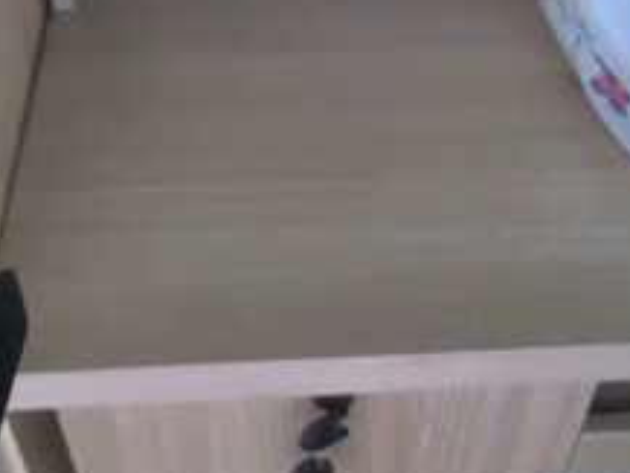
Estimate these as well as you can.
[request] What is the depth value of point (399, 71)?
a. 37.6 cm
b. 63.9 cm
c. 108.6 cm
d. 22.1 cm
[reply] b
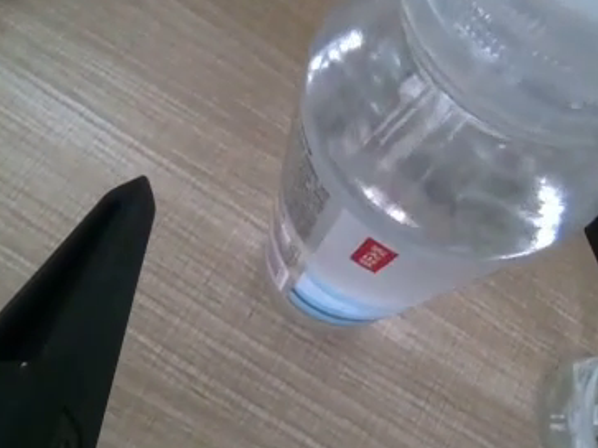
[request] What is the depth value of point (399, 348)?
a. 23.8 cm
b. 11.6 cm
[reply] a
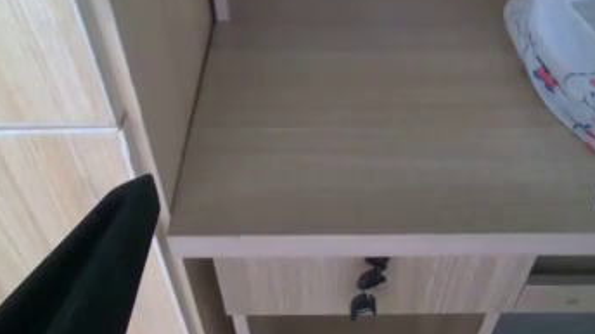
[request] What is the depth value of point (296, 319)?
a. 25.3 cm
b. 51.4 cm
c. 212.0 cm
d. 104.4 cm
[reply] d
